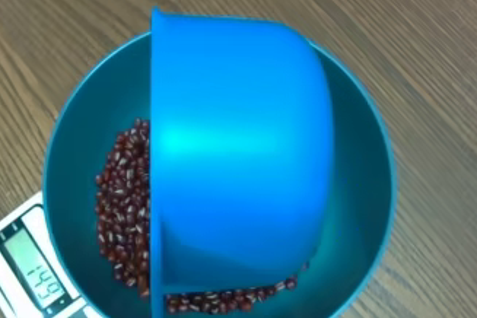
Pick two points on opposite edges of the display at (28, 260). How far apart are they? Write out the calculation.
Actual size ≈ 5.1 cm
Opposite edges: (12, 235), (53, 299)
Size in the image = √((53 - 12)² + (299 - 235)²) = 76 px
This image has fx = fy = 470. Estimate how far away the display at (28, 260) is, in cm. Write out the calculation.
Distance = focal length · actual size / size in the image = 470 · 5.1 / 76 = 31.5 cm
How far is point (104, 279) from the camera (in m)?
0.253
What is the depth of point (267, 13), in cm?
35.0
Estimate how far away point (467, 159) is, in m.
0.323
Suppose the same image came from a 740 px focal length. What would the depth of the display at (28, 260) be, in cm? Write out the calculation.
Distance = focal length · actual size / size in the image = 740 · 5.1 / 76 = 49.7 cm
